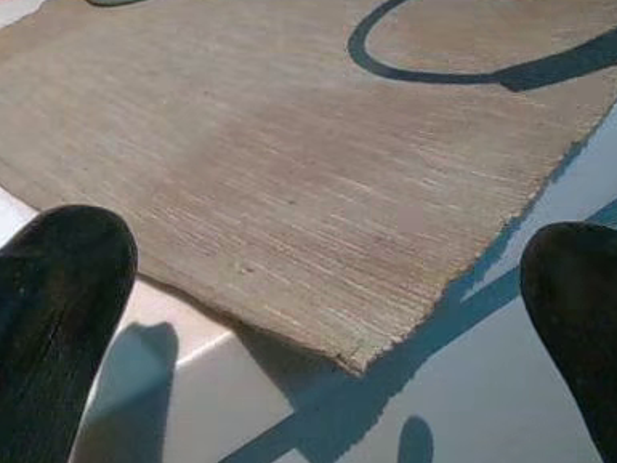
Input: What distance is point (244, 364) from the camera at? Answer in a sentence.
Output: The distance between the lens and point (244, 364) is 14 cm.
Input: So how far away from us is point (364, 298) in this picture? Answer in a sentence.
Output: Seen from the camera, point (364, 298) lies at a depth of 14 cm.
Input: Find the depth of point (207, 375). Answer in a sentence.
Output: Relative to the camera, point (207, 375) sits at a depth of 14 cm.
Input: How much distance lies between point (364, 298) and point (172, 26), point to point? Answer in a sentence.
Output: The estimated distance from point (172, 26) to point (364, 298) is 20 cm.
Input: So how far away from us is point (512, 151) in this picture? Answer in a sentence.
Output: From where the picture was taken, point (512, 151) is about 16 cm away.
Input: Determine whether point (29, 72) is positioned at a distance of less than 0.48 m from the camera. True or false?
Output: True
